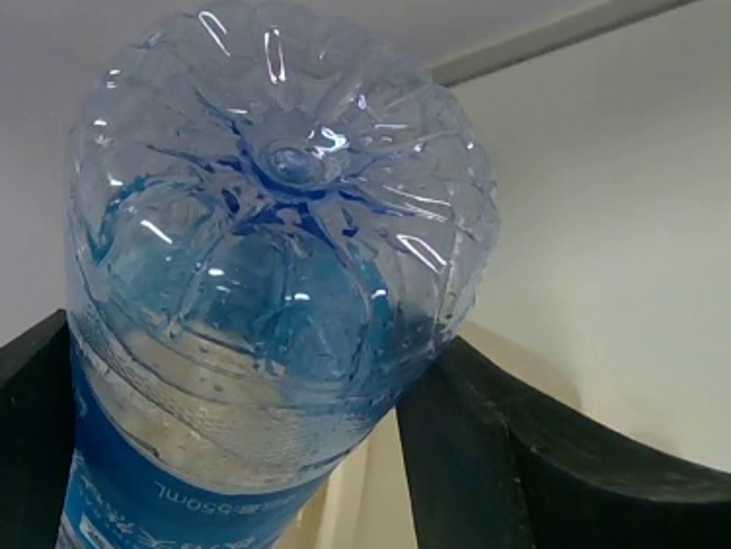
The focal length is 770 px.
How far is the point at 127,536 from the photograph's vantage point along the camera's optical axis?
5.47 inches

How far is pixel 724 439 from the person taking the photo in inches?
20.09

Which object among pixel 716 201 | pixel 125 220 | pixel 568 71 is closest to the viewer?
pixel 125 220

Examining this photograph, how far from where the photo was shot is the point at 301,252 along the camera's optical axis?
0.112 metres

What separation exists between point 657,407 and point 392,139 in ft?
1.532

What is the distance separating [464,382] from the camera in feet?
0.350

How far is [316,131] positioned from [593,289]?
50.3 centimetres

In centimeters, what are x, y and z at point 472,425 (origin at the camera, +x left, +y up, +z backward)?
(-1.3, -1.8, -9.7)

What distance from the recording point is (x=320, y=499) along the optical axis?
35.5 cm

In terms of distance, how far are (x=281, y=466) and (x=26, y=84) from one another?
0.721 metres

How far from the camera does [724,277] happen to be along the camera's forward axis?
0.535 meters

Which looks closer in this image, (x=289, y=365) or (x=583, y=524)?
(x=583, y=524)

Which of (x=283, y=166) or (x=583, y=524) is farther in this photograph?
(x=283, y=166)

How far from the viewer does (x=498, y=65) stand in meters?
0.717

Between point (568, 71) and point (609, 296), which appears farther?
point (568, 71)

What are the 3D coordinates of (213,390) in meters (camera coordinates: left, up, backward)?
(0.022, -0.016, -0.109)

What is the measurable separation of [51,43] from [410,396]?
0.747 m

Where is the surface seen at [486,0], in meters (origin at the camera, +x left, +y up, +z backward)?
(-0.102, 0.234, -0.660)

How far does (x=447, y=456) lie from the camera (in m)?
0.112

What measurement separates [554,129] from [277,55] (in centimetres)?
55.7

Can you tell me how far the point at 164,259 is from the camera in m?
0.102

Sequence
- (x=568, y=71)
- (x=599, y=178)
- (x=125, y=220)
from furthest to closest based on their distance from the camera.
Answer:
(x=568, y=71)
(x=599, y=178)
(x=125, y=220)

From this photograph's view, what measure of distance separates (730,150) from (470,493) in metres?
0.524
